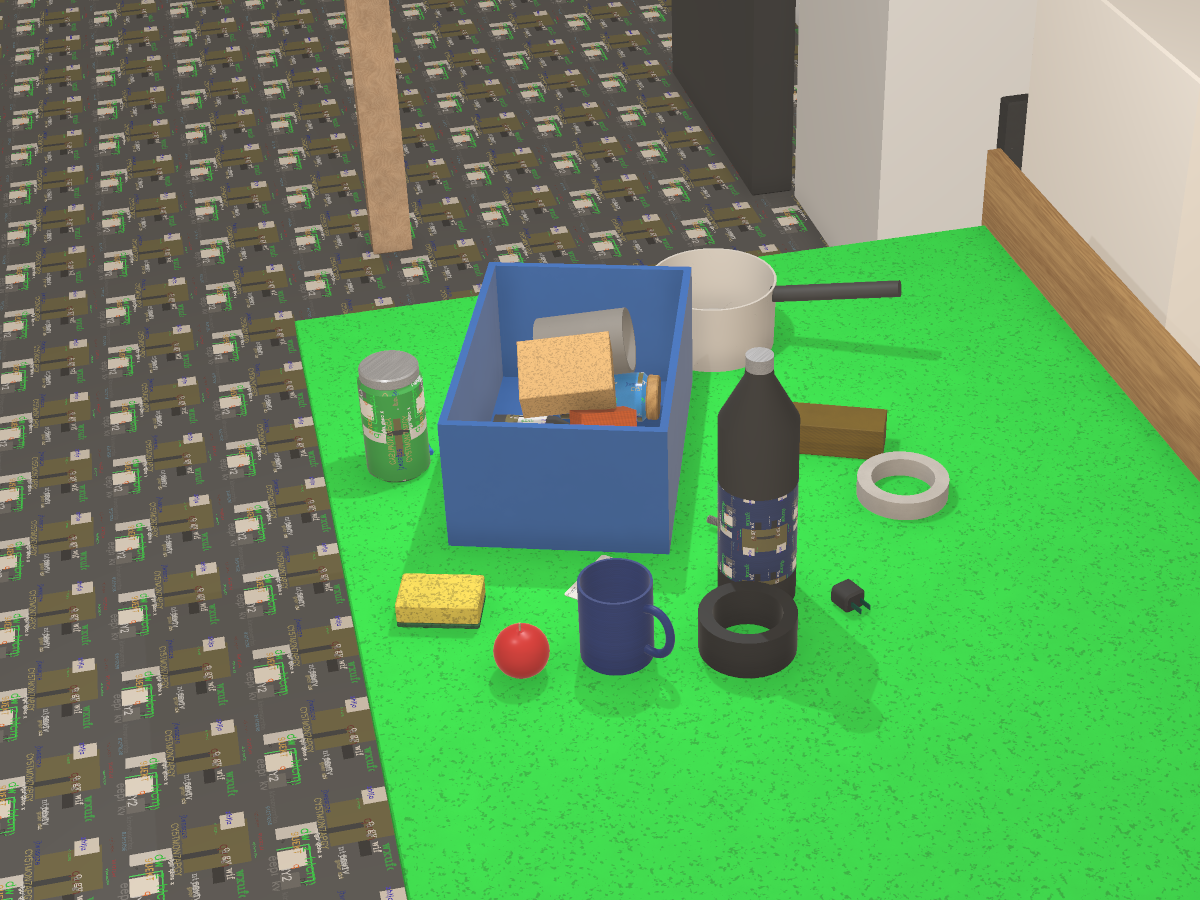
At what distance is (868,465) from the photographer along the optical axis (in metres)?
2.421

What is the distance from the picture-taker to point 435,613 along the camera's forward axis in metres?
2.215

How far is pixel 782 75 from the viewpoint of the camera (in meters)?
4.384

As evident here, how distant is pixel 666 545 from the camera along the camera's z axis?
7.612 ft

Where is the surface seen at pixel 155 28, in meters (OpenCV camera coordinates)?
(-1.214, -1.151, 5.480)

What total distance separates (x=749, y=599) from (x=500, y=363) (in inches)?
23.37

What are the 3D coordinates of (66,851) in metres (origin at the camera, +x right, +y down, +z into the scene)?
(-0.769, 0.579, 2.892)

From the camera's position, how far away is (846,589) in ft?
7.288

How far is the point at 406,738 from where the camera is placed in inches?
81.87

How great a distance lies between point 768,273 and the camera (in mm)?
2697

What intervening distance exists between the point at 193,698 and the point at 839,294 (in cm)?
125.0

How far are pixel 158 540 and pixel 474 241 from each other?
3.890 ft

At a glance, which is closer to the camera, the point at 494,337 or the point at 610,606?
the point at 610,606

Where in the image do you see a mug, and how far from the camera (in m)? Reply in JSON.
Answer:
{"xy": [619, 617], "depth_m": 2.107}

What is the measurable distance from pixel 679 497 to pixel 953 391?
423 mm

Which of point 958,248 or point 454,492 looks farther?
point 958,248

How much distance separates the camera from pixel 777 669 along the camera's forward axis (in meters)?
2.144

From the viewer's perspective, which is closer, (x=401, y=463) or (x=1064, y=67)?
(x=401, y=463)
